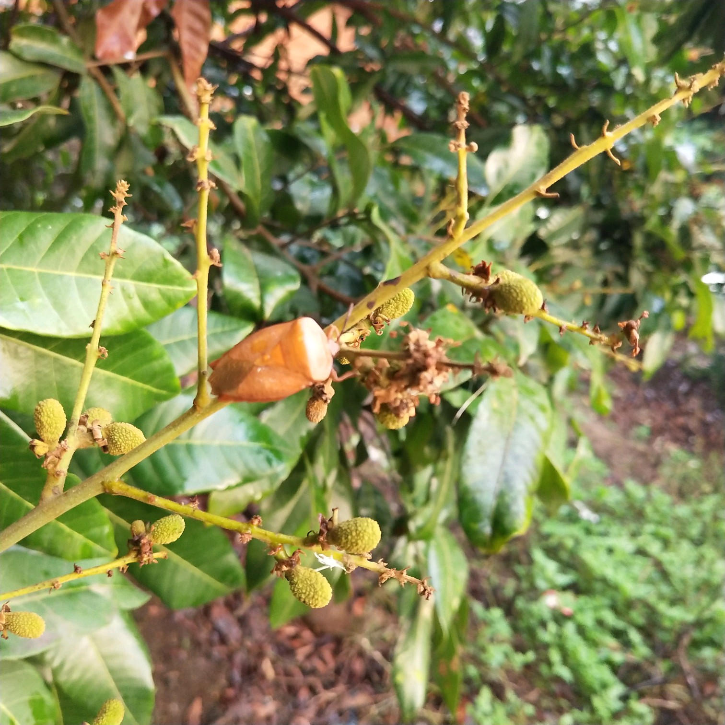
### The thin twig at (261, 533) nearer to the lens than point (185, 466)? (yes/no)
yes

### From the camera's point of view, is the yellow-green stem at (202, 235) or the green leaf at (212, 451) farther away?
the green leaf

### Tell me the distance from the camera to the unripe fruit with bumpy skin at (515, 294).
roughly 13.4 cm

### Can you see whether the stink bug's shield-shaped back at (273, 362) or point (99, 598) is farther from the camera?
point (99, 598)

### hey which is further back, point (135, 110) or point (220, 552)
point (135, 110)

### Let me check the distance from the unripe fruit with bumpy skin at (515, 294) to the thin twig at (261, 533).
roughly 6.9 cm

